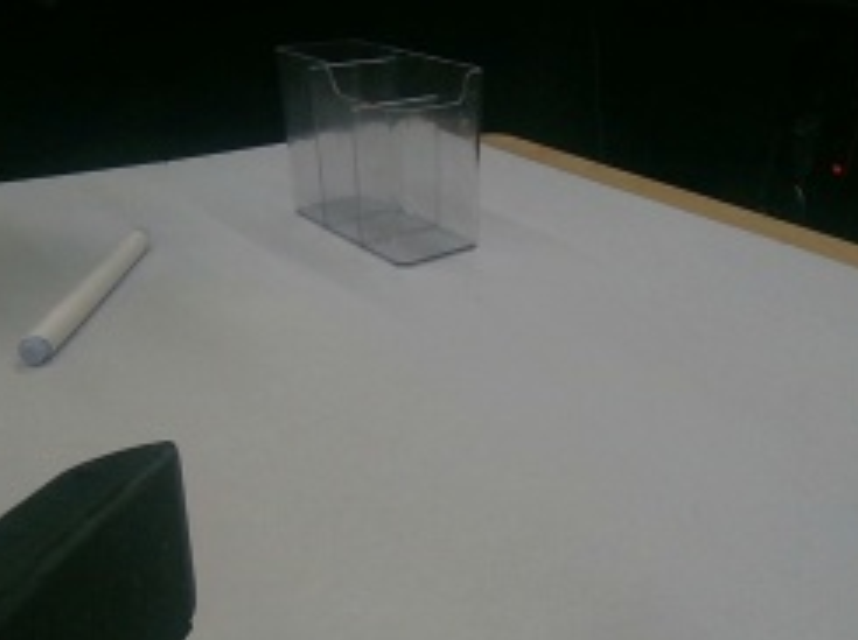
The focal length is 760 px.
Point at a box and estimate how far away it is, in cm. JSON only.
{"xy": [383, 148], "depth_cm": 41.3}
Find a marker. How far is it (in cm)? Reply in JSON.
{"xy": [85, 299], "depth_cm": 37.1}
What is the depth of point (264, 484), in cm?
26.9
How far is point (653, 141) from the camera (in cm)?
164.1
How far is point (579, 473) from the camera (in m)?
0.282
